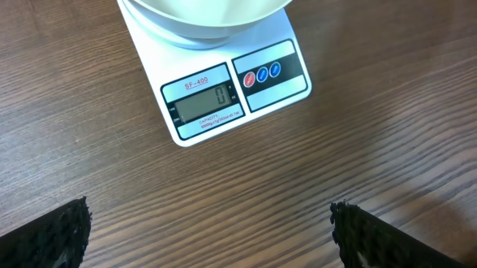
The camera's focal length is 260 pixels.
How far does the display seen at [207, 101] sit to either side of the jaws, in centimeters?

Left by 1.0 centimeters

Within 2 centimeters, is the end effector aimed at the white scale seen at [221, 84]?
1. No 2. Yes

2. Yes

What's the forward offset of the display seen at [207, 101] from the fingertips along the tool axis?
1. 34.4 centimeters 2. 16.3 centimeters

2. 16.3 centimeters

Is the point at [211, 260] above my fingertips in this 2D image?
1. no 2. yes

1. no

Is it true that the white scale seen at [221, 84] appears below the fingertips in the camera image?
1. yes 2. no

2. no

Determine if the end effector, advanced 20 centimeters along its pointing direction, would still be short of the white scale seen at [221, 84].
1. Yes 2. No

2. No

